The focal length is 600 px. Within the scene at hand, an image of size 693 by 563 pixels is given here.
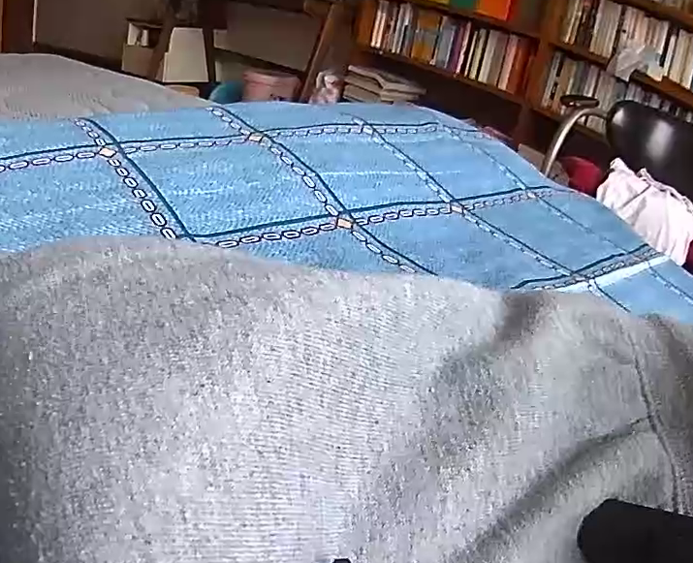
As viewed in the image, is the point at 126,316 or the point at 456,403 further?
the point at 456,403

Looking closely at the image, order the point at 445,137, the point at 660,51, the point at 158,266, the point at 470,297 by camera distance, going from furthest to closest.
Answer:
the point at 660,51 > the point at 445,137 > the point at 470,297 > the point at 158,266

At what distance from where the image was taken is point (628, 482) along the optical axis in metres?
0.16

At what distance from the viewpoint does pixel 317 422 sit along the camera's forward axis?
123 millimetres

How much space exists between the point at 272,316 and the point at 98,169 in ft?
0.97

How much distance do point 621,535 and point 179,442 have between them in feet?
0.39

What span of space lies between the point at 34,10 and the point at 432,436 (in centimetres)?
571.3

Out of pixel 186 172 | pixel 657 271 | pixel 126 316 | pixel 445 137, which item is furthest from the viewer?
pixel 445 137

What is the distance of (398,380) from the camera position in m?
0.14

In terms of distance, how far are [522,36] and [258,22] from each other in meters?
1.58

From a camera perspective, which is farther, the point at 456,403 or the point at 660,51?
the point at 660,51

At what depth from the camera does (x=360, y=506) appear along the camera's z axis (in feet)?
0.40

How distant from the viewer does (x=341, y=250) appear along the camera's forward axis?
1.217 feet

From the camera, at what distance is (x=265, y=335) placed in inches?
4.99

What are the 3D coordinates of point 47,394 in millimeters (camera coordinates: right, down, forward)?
(-54, 19, 97)

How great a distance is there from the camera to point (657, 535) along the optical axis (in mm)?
133

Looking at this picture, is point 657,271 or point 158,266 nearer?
point 158,266

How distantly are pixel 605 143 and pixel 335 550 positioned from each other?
1736mm

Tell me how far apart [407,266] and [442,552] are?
0.26m

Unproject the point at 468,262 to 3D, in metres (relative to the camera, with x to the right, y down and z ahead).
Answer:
(0.083, -0.015, 0.400)

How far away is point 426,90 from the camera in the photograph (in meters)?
2.38

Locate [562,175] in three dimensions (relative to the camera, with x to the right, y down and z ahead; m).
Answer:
(0.522, -0.271, 1.363)

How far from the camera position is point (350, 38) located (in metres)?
2.46
